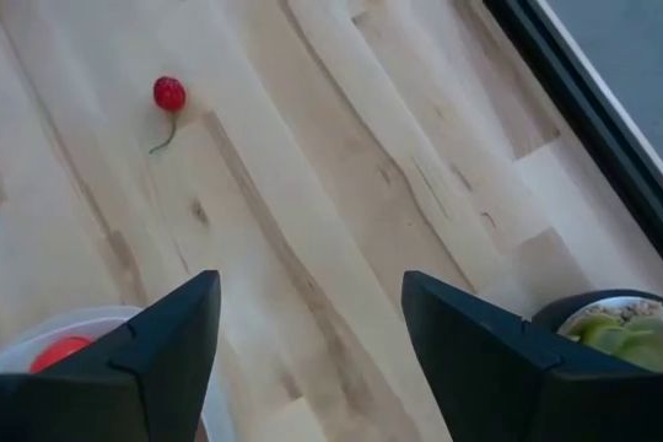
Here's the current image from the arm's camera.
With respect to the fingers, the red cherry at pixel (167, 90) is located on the left.
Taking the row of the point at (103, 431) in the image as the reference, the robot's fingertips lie above it.
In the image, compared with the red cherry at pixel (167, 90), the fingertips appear lower.
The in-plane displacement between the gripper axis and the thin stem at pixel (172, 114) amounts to 4.0 in left and 0.8 in up.
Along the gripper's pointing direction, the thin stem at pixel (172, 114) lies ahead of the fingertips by 9.3 in.
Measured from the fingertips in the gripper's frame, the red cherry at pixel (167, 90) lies 3.9 in left, 1.6 in up and 8.8 in forward.
